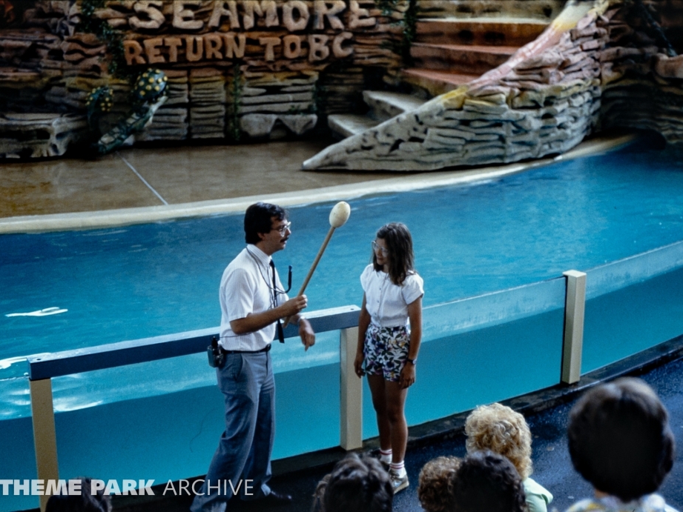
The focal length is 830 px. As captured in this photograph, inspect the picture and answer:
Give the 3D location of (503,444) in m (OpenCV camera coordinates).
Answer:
(0.50, 0.59, 2.57)

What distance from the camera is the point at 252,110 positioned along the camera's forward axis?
12180mm

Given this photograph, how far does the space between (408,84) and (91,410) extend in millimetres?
9845

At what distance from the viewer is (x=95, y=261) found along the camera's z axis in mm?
7525

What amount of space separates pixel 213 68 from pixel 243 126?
93 cm

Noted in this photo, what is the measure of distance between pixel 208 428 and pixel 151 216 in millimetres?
5156

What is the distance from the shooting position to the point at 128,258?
25.0ft

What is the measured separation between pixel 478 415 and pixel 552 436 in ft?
5.89

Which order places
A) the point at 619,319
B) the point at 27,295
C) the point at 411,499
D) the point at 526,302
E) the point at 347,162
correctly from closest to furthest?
the point at 411,499 → the point at 526,302 → the point at 619,319 → the point at 27,295 → the point at 347,162

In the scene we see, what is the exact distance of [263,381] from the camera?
11.2 ft

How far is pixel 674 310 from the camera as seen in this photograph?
5.61m

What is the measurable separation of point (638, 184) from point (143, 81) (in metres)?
6.61

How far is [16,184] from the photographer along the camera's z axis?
9600 mm

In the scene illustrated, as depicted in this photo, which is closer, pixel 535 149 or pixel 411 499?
pixel 411 499

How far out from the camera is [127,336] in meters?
6.22

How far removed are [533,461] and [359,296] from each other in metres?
3.12

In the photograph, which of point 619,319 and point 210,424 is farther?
point 619,319

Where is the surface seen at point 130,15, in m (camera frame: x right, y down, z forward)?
(-2.87, -3.27, 11.26)

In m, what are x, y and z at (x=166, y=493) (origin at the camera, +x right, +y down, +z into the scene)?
(-0.77, 1.04, 3.63)

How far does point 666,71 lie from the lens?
454 inches

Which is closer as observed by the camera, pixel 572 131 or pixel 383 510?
pixel 383 510

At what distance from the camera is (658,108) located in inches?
474

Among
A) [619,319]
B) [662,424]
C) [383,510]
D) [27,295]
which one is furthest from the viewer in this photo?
[27,295]
